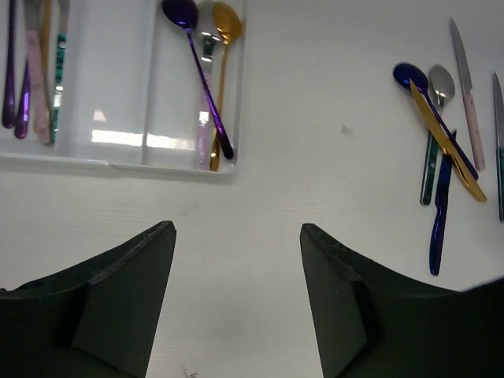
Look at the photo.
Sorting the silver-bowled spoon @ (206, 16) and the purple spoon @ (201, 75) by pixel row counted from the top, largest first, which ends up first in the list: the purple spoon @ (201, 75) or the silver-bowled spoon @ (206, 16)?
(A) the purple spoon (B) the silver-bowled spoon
A

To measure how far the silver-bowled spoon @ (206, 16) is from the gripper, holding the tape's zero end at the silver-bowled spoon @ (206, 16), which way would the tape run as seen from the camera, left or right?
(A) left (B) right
B

